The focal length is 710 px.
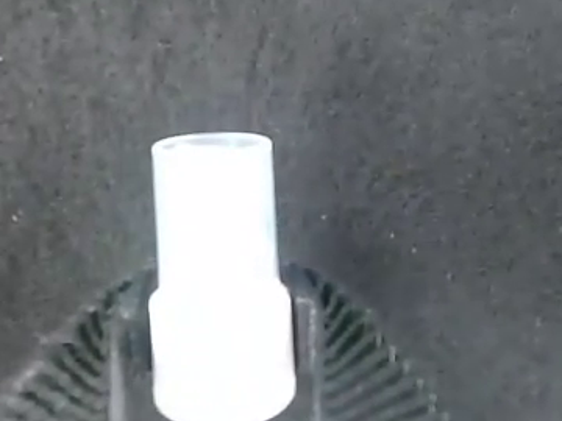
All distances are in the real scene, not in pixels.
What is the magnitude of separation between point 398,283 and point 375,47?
0.170 ft

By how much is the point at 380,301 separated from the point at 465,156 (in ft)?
0.121

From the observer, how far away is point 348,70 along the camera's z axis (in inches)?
6.00

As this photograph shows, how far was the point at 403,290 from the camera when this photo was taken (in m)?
0.158

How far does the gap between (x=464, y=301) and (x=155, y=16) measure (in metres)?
0.092

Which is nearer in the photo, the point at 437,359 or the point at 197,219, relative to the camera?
the point at 197,219

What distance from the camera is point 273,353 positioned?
11.5 centimetres

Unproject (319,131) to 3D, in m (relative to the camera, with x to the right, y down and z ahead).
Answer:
(0.008, -0.017, 0.154)

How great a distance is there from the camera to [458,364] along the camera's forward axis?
160 millimetres

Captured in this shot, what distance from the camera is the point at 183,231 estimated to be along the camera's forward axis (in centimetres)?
11.3

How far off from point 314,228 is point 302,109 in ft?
0.086

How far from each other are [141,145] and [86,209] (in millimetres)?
19

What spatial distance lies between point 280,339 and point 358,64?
0.066m

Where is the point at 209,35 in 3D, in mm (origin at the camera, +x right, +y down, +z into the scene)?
(-15, -38, 152)

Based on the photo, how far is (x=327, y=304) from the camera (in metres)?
0.118

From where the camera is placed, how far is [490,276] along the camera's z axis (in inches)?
6.19

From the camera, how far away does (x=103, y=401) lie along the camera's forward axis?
97 millimetres

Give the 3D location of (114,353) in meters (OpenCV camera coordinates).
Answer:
(-0.025, 0.021, 0.105)

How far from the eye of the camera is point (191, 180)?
111 millimetres

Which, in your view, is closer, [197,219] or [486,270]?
[197,219]

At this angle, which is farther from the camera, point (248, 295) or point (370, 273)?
point (370, 273)
